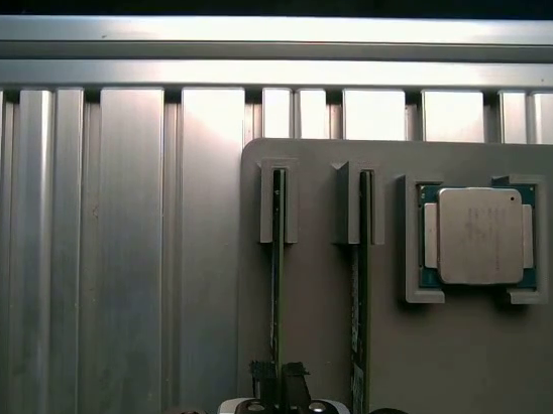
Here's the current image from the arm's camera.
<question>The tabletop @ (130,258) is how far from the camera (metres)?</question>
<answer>Roughly 0.188 m from the viewpoint.</answer>
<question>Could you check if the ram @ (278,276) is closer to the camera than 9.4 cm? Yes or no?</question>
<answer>no</answer>
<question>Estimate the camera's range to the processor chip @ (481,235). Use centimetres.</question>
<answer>Roughly 17.7 cm.</answer>
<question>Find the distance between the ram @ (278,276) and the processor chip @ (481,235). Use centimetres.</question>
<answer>Approximately 9.1 cm.</answer>
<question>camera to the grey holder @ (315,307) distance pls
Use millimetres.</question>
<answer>Somewhere near 183 mm.</answer>
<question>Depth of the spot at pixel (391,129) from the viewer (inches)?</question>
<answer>About 7.9 in from the camera.</answer>
